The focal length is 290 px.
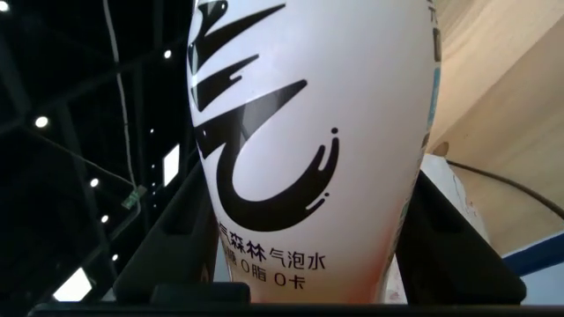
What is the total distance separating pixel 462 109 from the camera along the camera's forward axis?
1.383 feet

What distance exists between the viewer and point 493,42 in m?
0.355

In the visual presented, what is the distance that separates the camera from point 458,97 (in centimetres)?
41.2

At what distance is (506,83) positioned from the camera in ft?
1.240

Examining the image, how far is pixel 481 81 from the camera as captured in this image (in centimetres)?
38.9

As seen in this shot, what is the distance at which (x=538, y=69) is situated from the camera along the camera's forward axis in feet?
1.163

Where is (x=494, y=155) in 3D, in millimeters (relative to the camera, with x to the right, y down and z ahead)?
(276, -5, 369)

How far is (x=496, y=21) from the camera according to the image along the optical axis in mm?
341

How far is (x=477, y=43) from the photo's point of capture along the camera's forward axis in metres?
0.362

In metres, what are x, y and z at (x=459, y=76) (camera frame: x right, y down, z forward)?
(0.246, -0.115, 0.394)

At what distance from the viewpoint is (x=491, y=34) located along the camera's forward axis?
0.351 metres

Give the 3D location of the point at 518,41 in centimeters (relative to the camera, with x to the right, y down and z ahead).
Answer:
(28.8, -14.3, 34.6)
